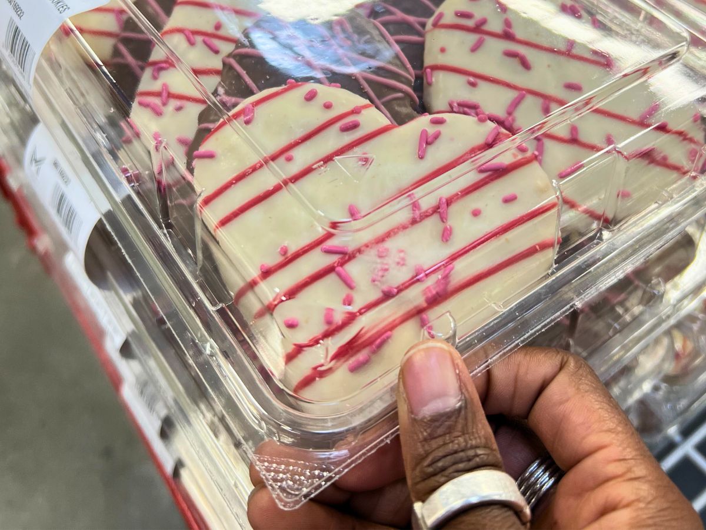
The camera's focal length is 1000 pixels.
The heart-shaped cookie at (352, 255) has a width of 82 mm.
